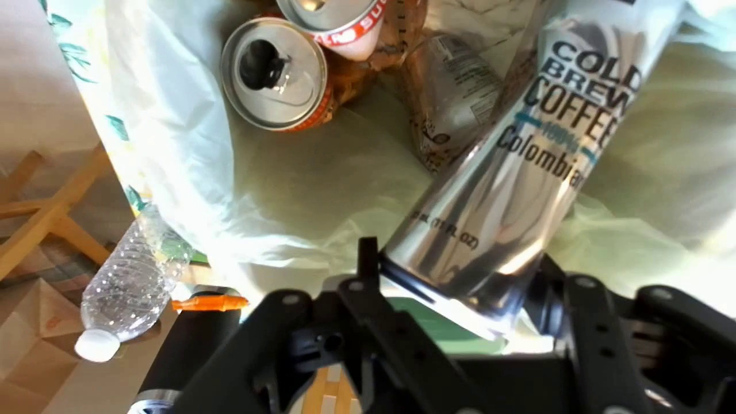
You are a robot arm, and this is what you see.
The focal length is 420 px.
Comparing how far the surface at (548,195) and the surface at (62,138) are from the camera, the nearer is the surface at (548,195).
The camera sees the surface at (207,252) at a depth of 19.6 cm.
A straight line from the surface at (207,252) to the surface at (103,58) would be 28.2 cm long.
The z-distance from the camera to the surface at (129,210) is 145.8 cm.
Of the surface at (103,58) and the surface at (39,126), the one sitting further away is the surface at (39,126).
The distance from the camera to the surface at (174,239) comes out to 42.0 cm.
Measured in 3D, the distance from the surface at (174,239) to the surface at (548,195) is 38.1 cm.
